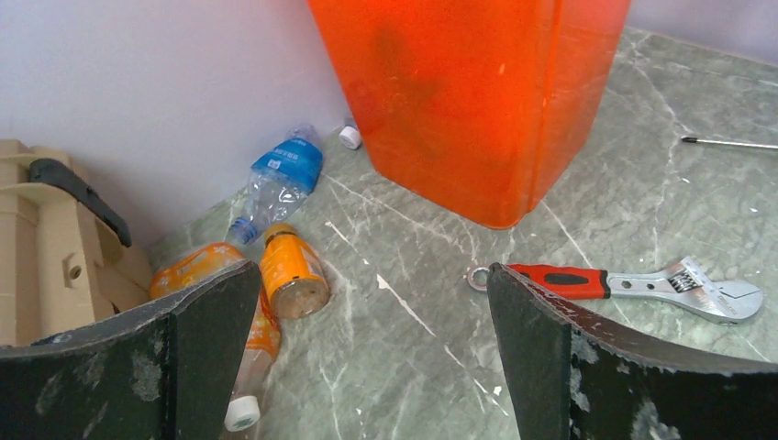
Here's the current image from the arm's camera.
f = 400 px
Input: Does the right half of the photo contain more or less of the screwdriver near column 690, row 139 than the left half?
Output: more
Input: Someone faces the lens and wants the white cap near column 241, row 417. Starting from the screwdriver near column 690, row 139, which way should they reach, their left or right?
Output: right
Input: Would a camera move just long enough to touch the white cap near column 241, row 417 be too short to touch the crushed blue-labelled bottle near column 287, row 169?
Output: yes
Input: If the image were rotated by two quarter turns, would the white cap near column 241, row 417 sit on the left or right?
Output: right
